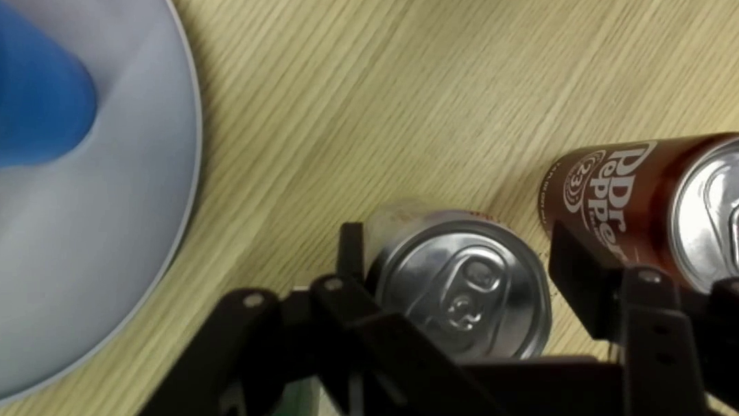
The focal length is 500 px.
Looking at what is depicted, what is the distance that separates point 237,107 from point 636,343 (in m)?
0.206

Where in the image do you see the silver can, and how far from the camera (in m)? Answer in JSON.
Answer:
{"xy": [463, 296], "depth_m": 0.152}

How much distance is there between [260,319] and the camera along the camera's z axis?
0.355 feet

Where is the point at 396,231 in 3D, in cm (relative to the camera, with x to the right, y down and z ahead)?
(0.9, 0.8, 16.2)

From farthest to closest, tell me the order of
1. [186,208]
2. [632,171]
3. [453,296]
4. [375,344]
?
[186,208] → [632,171] → [453,296] → [375,344]

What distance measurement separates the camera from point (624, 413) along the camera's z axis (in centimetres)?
7.8

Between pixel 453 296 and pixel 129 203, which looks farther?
pixel 129 203

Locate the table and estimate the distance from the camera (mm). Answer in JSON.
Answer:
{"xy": [364, 123], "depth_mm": 252}

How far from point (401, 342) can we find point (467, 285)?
0.062 metres

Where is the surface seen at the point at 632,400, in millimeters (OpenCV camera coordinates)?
(40, 29, 78)

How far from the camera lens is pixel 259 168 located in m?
0.251

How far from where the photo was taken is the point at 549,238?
0.261 m

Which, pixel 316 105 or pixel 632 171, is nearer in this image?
pixel 632 171

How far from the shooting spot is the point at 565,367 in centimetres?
9.7

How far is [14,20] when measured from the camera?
0.162 metres

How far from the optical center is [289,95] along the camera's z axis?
9.80 inches

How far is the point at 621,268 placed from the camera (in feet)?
0.428

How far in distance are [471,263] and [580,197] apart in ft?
0.282

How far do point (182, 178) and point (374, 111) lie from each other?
0.326 feet

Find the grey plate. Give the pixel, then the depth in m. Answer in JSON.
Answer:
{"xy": [131, 226], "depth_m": 0.243}
